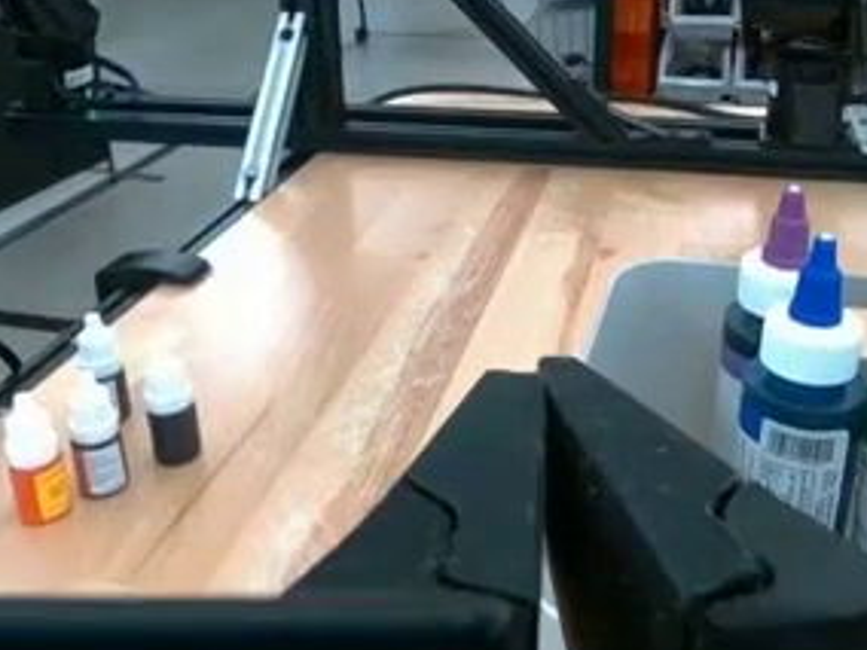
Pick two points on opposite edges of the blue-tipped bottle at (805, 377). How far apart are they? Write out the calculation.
True span ≈ 3.2 cm
Opposite edges: (753, 369), (864, 388)
Apparent span = sqrt((864 - 753)^2 + (388 - 369)^2) = 113 px
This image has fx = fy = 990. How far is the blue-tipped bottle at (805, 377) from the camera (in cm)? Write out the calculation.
Depth = focal length * true span / apparent span = 990 * 3.2 / 113 = 28.0 cm
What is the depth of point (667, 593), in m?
0.063
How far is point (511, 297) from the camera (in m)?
0.524
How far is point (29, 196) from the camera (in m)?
3.026
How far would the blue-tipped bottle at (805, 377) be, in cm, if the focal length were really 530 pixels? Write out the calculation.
Depth = focal length * true span / apparent span = 530 * 3.2 / 113 = 15.0 cm
